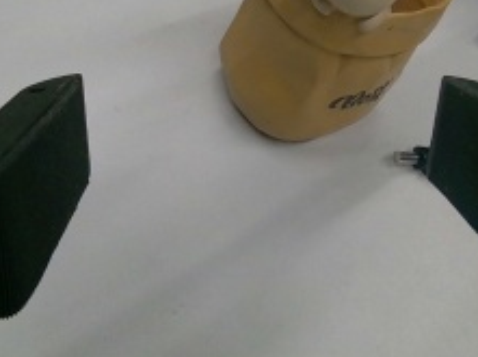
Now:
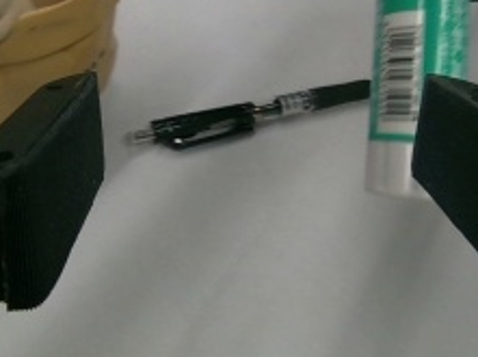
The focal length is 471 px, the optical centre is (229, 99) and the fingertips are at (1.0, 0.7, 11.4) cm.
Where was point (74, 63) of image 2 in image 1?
[385, 72]
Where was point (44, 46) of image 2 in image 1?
[385, 47]
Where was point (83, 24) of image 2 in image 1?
[414, 37]
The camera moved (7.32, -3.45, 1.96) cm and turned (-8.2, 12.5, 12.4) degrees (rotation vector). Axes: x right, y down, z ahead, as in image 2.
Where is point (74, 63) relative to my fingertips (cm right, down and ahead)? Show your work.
Same point in image 1: (385, 72)
Lens distortion: small
Corrected for the turn = (385, 72) rotated by (8.2, -12.5, -12.4) degrees = (264, -15)
Shift in x = 264 − 74 = 190 px
Pixels from centre = 264 − 229 = 35 px
Depth = (focal length × move right − pixels from centre × move ahead) / shift = (471 × 7.32 − 35 × 1.96) / 190 = (3447.72 − 68.6) / 190 = 3379.12 / 190 = 17.8 cm
Right of the camera = (x − centre x) × depth / focal length = (74 − 229) × 17.8 / 471 = -5.9 cm
Down from the camera = (y − centre y) × depth / focal length = (63 − 99) × 17.8 / 471 = -1.4 cm
Offset = (right, down, depth) − fingertips = (-5.9, -1.4, 17.8) − (1.0, 0.7, 11.4) = (-6.9, -2.1, 6.4) cm
If I closed now, would that point be between the fingertips? no
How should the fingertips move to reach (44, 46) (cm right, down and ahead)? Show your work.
Same point in image 1: (385, 47)
Lens distortion: small
Corrected for the turn = (385, 47) rotated by (8.2, -12.5, -12.4) degrees = (259, -40)
Shift in x = 259 − 44 = 215 px
Pixels from centre = 259 − 229 = 30 px
Depth = (focal length × move right − pixels from centre × move ahead) / shift = (471 × 7.32 − 30 × 1.96) / 215 = (3447.72 − 58.8) / 215 = 3388.92 / 215 = 15.8 cm
Right of the camera = (x − centre x) × depth / focal length = (44 − 229) × 15.8 / 471 = -6.2 cm
Down from the camera = (y − centre y) × depth / focal length = (46 − 99) × 15.8 / 471 = -1.8 cm
Offset = (right, down, depth) − fingertips = (-6.2, -1.8, 15.8) − (1.0, 0.7, 11.4) = (-7.2, -2.5, 4.4) cm
If I closed now, would that point be between the fingertips? no
